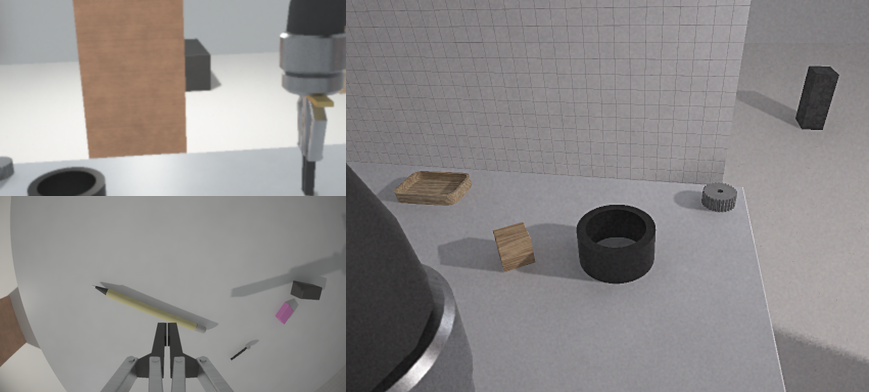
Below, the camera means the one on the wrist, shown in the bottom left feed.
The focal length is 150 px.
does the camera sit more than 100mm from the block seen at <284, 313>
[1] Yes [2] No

1

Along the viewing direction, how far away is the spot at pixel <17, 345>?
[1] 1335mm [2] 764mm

2

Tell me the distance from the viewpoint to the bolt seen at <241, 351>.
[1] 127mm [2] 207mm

2

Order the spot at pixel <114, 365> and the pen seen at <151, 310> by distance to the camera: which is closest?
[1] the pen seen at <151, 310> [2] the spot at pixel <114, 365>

1

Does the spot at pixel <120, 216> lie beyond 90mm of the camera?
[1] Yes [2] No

1

